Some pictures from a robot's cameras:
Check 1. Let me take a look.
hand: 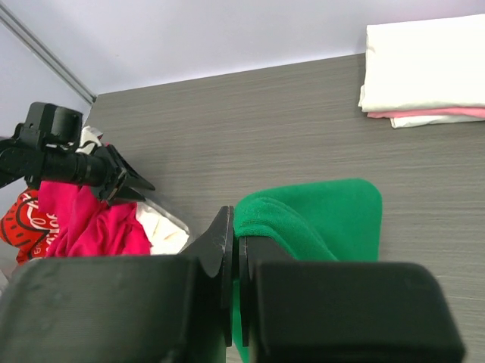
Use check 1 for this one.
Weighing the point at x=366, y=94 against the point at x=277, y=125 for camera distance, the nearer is the point at x=366, y=94.
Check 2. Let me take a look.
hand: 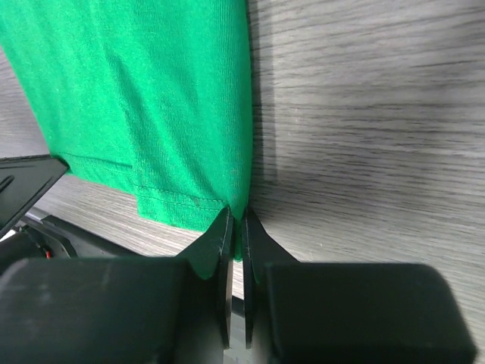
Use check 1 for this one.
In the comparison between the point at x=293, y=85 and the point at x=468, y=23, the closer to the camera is the point at x=468, y=23.
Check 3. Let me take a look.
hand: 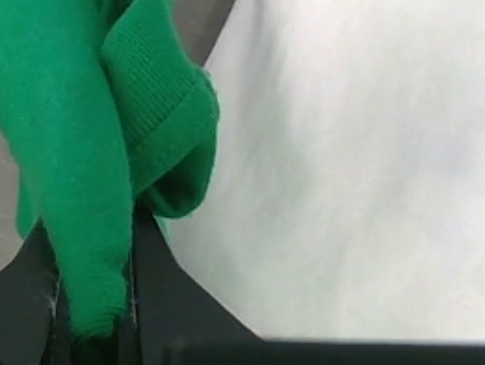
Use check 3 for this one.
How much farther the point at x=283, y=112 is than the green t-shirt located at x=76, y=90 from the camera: 0.227 m.
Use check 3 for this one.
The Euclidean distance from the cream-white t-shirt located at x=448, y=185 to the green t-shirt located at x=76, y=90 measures 0.258 m.
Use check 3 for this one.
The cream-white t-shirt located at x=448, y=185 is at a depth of 0.352 m.
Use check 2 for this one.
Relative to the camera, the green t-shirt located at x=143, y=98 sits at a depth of 0.146 m.
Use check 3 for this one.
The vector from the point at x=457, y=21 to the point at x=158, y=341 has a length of 0.307 m.
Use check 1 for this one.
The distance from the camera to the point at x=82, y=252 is 0.571 m.
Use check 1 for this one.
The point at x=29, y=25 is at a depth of 0.795 m.
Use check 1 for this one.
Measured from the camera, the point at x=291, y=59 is 0.766 m away.
